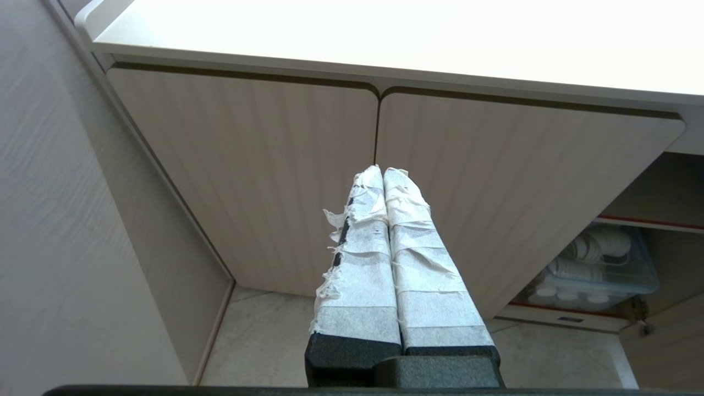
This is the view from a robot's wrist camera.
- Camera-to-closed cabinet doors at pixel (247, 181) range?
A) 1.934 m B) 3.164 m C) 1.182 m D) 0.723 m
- D) 0.723 m
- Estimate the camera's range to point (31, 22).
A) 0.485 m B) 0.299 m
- A) 0.485 m
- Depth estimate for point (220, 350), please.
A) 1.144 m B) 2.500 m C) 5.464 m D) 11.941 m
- A) 1.144 m
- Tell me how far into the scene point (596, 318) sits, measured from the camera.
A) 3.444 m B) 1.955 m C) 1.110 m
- C) 1.110 m
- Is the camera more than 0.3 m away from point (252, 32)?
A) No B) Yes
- B) Yes
